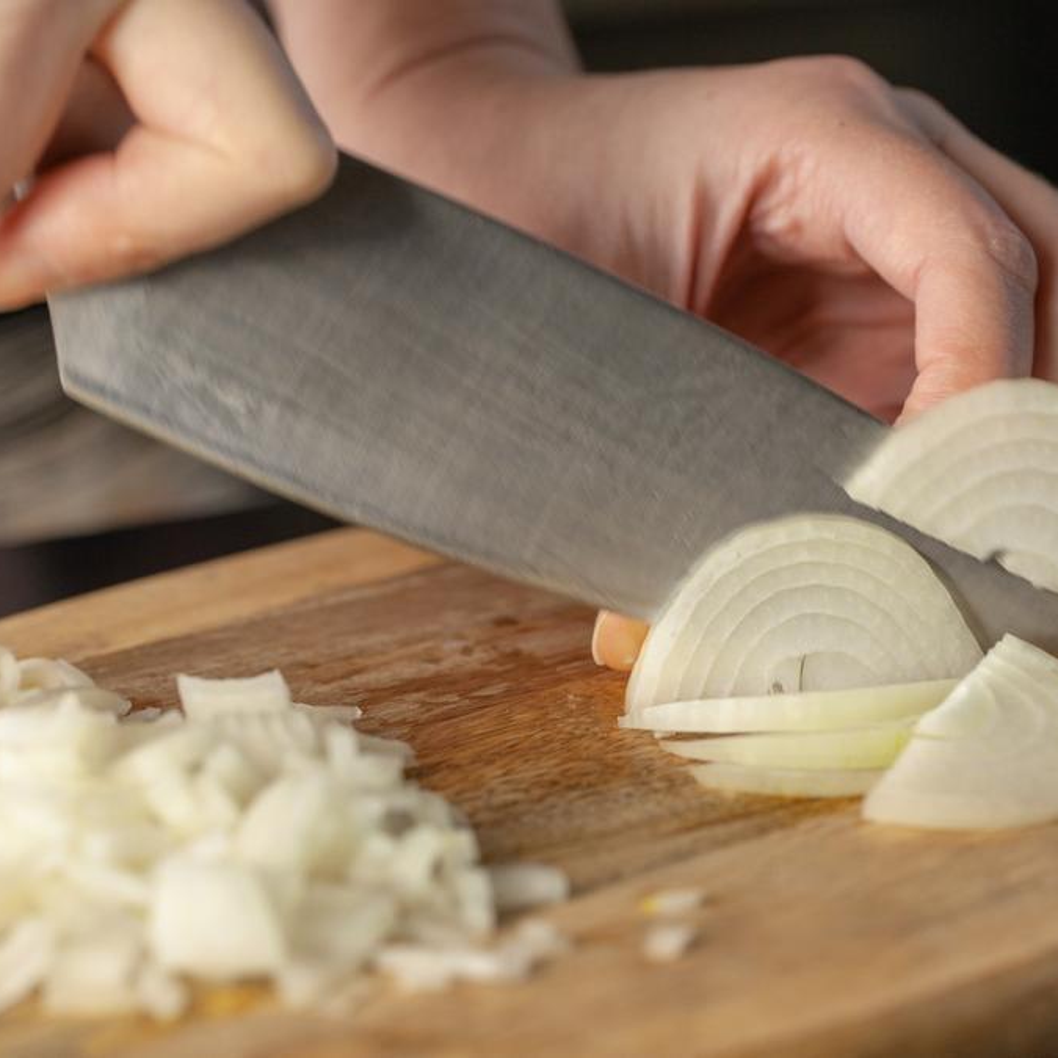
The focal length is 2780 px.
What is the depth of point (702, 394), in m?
0.481
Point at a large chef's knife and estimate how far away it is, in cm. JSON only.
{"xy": [488, 402], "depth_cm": 47.7}
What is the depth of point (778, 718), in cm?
46.2
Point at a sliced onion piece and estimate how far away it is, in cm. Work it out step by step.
Location: (801, 616)
Opposite edges: (646, 638), (952, 597)
Apparent span = √((952 - 646)² + (638 - 597)²) = 309 px
Real span ≈ 5.2 cm
Distance = focal length · real span / apparent span = 2780 · 5.2 / 309 = 46.8 cm
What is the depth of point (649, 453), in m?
0.481
